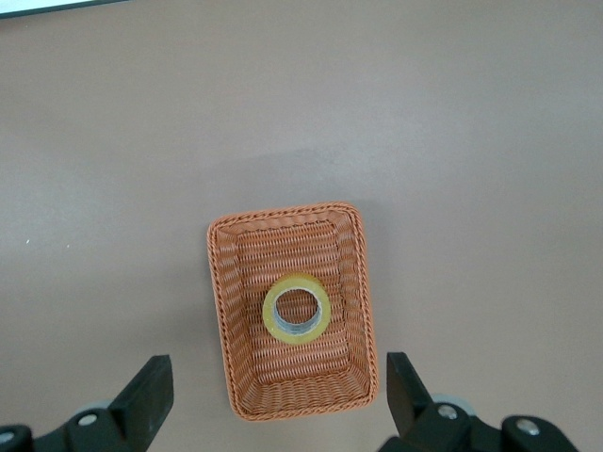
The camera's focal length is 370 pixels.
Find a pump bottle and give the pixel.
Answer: can't see any pump bottle
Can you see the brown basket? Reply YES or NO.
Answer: YES
